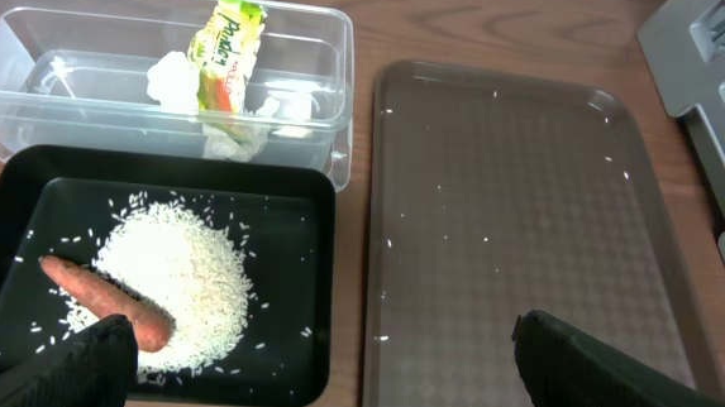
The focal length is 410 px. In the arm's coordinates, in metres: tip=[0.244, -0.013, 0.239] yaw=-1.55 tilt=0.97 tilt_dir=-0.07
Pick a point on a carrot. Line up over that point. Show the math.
Carrot: pixel (94, 291)
Where the gripper would land: (280, 390)
Offset right in the image ~ -0.145 m
Offset up in the image ~ 0.065 m
Image right, in the arm's axes = (cos(yaw), sin(yaw)) = (cos(-1.55), sin(-1.55)) = (0.021, -1.000)
Image up, in the arm's axes = (-sin(yaw), cos(yaw)) = (1.000, 0.021)
Move = offset right * image right + offset up * image up = -0.145 * (0.021, -1.000) + 0.065 * (1.000, 0.021) = (0.062, 0.146) m
Target = tip + move = (0.244, -0.013) + (0.062, 0.146) = (0.306, 0.133) m
Distance to move = sqrt(0.062**2 + 0.146**2) = 0.159 m
Already lined up (within 0.02 m)? 0.159 >= 0.02, so no
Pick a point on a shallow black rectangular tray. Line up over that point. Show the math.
Shallow black rectangular tray: pixel (60, 182)
Where the gripper would land: (280, 390)
Offset right in the image ~ -0.209 m
Offset up in the image ~ 0.167 m
Image right, in the arm's axes = (cos(yaw), sin(yaw)) = (cos(-1.55), sin(-1.55)) = (0.021, -1.000)
Image up, in the arm's axes = (-sin(yaw), cos(yaw)) = (1.000, 0.021)
Move = offset right * image right + offset up * image up = -0.209 * (0.021, -1.000) + 0.167 * (1.000, 0.021) = (0.163, 0.213) m
Target = tip + move = (0.244, -0.013) + (0.163, 0.213) = (0.407, 0.200) m
Distance to move = sqrt(0.163**2 + 0.213**2) = 0.268 m
Already lined up (within 0.02 m)? 0.268 >= 0.02, so no
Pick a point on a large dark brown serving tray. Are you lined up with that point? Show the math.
Large dark brown serving tray: pixel (520, 226)
Where the gripper would land: (280, 390)
Offset right in the image ~ 0.226 m
Offset up in the image ~ 0.145 m
Image right, in the arm's axes = (cos(yaw), sin(yaw)) = (cos(-1.55), sin(-1.55)) = (0.021, -1.000)
Image up, in the arm's axes = (-sin(yaw), cos(yaw)) = (1.000, 0.021)
Move = offset right * image right + offset up * image up = 0.226 * (0.021, -1.000) + 0.145 * (1.000, 0.021) = (0.150, -0.223) m
Target = tip + move = (0.244, -0.013) + (0.150, -0.223) = (0.394, -0.236) m
Distance to move = sqrt(0.150**2 + (-0.223)**2) = 0.269 m
Lined up (within 0.02 m)? 0.269 >= 0.02, so no
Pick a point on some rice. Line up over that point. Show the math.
Rice: pixel (195, 283)
Where the gripper would land: (280, 390)
Offset right in the image ~ -0.074 m
Offset up in the image ~ 0.079 m
Image right, in the arm's axes = (cos(yaw), sin(yaw)) = (cos(-1.55), sin(-1.55)) = (0.021, -1.000)
Image up, in the arm's axes = (-sin(yaw), cos(yaw)) = (1.000, 0.021)
Move = offset right * image right + offset up * image up = -0.074 * (0.021, -1.000) + 0.079 * (1.000, 0.021) = (0.077, 0.076) m
Target = tip + move = (0.244, -0.013) + (0.077, 0.076) = (0.321, 0.063) m
Distance to move = sqrt(0.077**2 + 0.076**2) = 0.108 m
Already lined up (within 0.02 m)? 0.108 >= 0.02, so no
